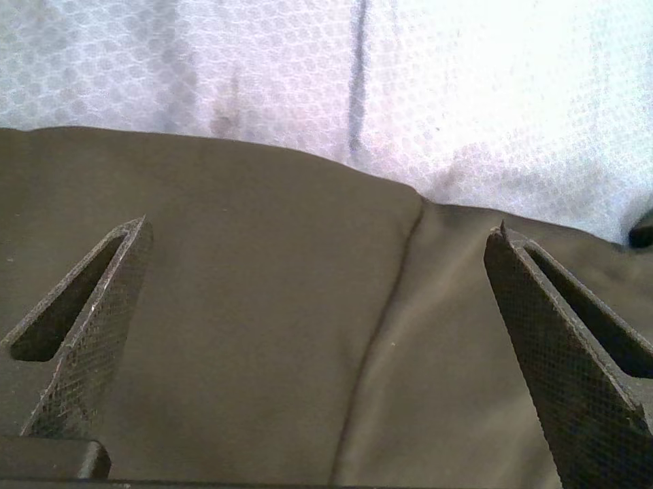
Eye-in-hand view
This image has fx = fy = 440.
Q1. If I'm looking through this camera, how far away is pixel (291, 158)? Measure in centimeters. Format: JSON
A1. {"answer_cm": 20.4}

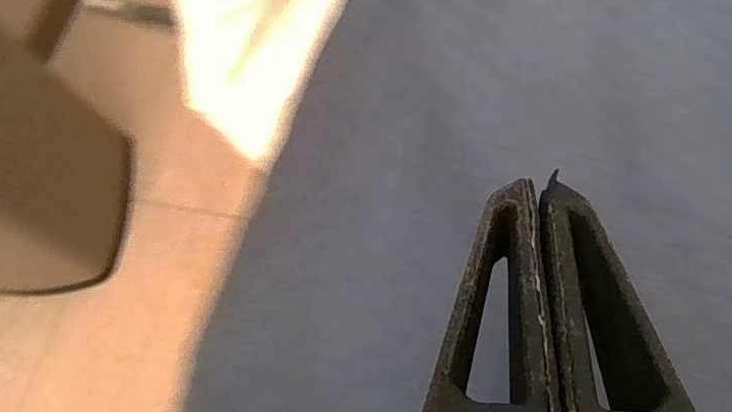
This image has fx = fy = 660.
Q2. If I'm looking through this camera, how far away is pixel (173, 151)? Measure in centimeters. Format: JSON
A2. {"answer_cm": 102.8}

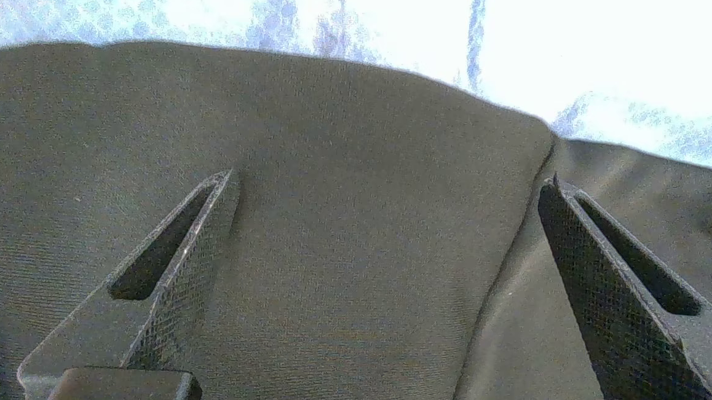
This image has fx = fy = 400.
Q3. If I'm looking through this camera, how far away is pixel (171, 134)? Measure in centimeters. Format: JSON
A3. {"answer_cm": 13.9}

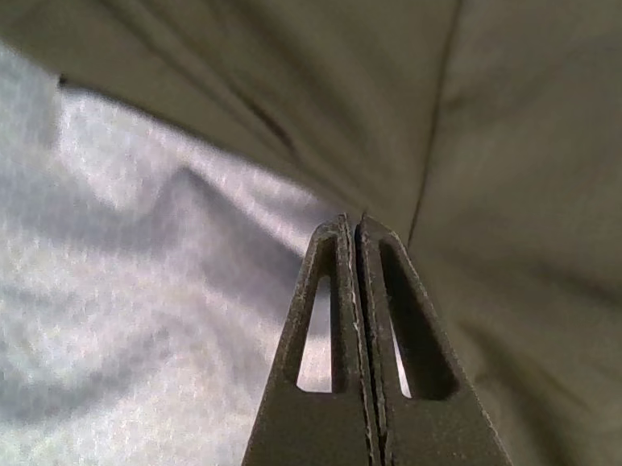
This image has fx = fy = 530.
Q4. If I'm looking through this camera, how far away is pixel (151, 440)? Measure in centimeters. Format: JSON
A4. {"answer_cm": 23.2}

